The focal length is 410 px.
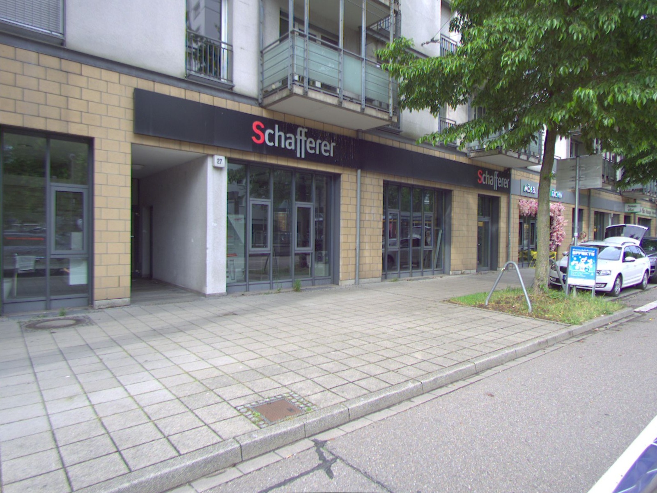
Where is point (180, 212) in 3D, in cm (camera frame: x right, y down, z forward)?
(-360, -79, 1003)

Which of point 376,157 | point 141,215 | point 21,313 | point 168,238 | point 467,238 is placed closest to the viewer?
point 21,313

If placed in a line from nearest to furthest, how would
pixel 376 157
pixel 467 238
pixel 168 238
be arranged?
pixel 168 238, pixel 376 157, pixel 467 238

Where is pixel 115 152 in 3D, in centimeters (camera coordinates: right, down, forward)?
(-390, -166, 752)

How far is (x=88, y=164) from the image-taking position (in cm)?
761

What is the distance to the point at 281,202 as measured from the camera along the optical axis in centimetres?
1985

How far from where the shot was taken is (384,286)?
35.7ft

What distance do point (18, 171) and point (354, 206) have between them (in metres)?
7.98

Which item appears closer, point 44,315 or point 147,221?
point 44,315

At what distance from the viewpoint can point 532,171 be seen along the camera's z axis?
18.2m

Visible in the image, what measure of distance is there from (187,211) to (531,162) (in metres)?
13.1

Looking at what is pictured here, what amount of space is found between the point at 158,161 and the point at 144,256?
13.2 feet

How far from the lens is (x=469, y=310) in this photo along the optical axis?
786cm

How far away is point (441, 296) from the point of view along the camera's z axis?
951 centimetres

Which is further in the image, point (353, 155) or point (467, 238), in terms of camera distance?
point (467, 238)

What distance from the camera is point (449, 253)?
14685 millimetres

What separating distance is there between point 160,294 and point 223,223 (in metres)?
2.46

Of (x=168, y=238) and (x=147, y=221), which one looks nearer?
(x=168, y=238)

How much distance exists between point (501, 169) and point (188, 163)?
12.1m

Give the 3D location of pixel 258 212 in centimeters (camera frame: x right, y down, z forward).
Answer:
(-325, -154, 1911)

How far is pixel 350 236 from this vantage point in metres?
11.3

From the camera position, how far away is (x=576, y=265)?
944 centimetres

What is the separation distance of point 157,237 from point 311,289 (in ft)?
15.3
